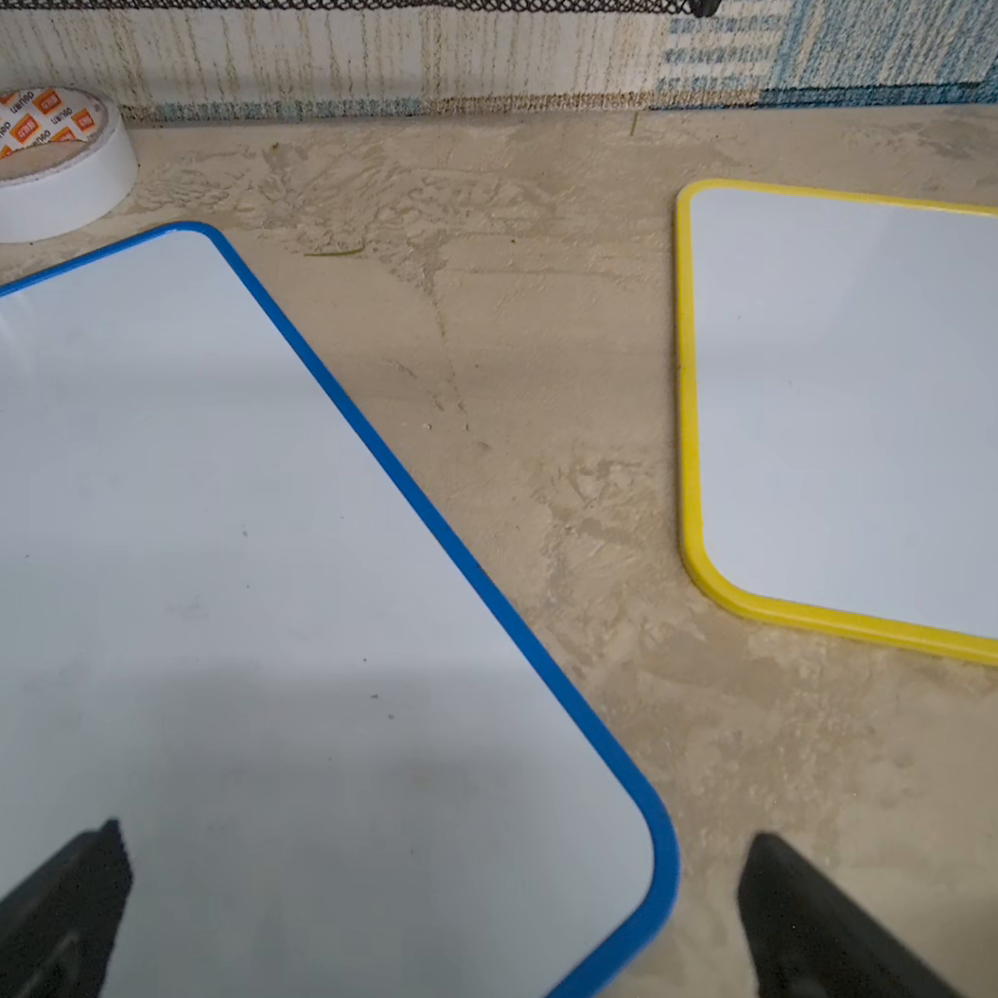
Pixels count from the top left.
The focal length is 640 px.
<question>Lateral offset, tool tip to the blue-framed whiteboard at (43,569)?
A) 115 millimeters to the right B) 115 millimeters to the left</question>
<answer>B</answer>
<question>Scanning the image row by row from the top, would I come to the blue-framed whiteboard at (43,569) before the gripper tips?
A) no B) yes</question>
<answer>B</answer>
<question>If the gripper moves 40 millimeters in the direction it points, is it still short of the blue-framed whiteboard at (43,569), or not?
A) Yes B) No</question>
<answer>A</answer>
